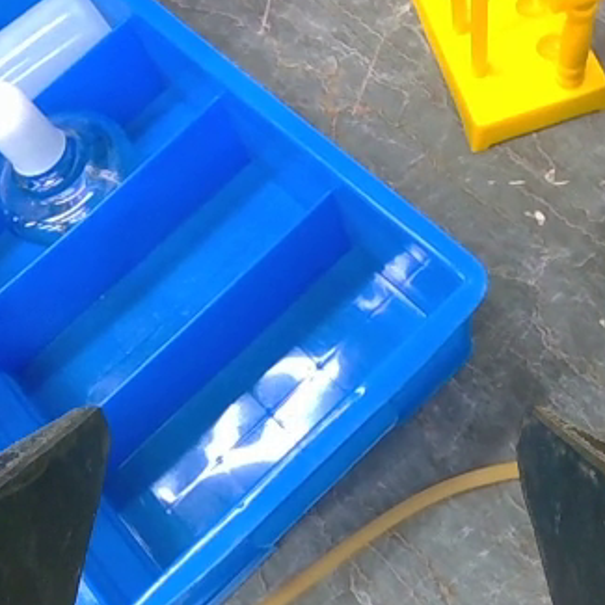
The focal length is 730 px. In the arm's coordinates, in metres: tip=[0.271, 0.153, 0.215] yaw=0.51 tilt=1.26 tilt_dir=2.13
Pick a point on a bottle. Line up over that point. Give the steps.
Bottle: pixel (36, 49)
Going straight down, the gripper lands at: (389, 543)
Offset right in the picture ≈ -0.179 m
Offset up in the picture ≈ 0.263 m
Picture right, in the arm's axes = (cos(yaw), sin(yaw)) = (cos(0.51), sin(0.51)) = (0.873, 0.488)
Picture up, in the arm's axes = (-sin(yaw), cos(yaw)) = (-0.488, 0.873)
Move = offset right · picture right + offset up · picture up = -0.179 · (0.873, 0.488) + 0.263 · (-0.488, 0.873) = (-0.285, 0.142) m
Goal = tip + move = (0.271, 0.153) + (-0.285, 0.142) = (-0.014, 0.295) m
Length of the move = √((-0.285)² + 0.142²) = 0.318 m
Lined up already (within 0.02 m)? 0.318 ≥ 0.02, so no
